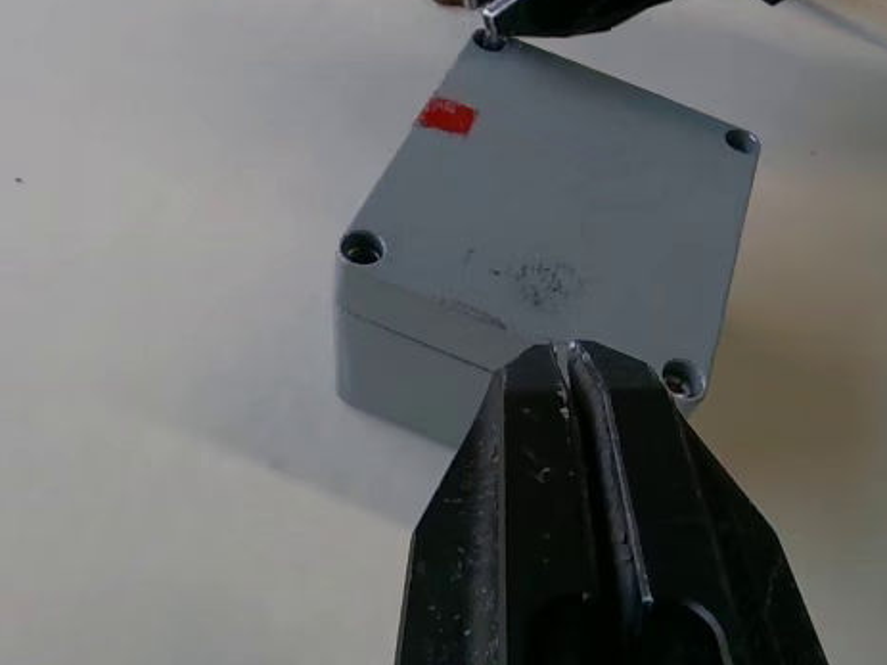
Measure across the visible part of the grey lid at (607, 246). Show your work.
Physical size ≈ 6.9 cm
Edges: (391, 161), (725, 292)
Apparent size = sqrt((725 - 391)^2 + (292 - 161)^2) = 359 px
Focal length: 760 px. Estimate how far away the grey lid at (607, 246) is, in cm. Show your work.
Depth = focal length * physical size / apparent size = 760 * 6.9 / 359 = 14.6 cm
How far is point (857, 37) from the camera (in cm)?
30.5
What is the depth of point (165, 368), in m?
0.176
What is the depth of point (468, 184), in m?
0.149
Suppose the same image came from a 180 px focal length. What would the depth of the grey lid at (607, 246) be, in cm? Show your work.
Depth = focal length * physical size / apparent size = 180 * 6.9 / 359 = 3.5 cm
